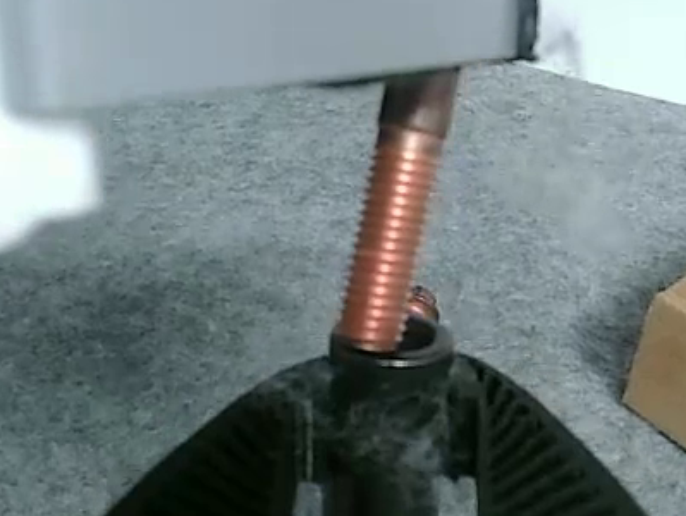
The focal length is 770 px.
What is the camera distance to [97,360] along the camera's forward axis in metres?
0.293

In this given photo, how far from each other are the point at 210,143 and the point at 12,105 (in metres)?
0.372

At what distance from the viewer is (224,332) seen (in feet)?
0.993

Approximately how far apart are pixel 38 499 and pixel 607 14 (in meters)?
0.384

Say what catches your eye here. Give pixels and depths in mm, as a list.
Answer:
- sleeve [377, 508]: 108 mm

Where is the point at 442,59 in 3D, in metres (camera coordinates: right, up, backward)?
(0.011, 0.022, -0.085)

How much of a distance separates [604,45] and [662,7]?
0.138 feet

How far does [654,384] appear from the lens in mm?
246

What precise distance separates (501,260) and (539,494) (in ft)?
0.811

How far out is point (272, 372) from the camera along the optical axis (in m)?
0.285

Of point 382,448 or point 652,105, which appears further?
point 652,105

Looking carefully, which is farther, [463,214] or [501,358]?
[463,214]

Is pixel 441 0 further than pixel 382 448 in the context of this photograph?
No

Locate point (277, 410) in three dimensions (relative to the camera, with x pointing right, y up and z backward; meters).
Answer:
(-0.009, -0.021, -0.108)

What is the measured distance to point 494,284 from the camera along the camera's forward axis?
32.1 centimetres

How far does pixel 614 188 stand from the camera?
37.6cm

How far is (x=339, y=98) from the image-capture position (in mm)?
459

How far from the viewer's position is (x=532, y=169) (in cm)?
39.3
